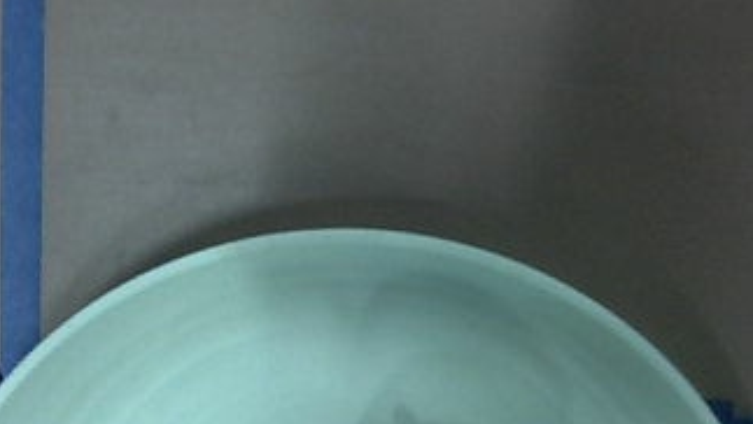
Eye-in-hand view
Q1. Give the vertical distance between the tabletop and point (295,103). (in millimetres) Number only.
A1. 0

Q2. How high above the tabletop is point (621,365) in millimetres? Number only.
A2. 22

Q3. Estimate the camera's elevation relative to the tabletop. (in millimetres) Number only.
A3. 256

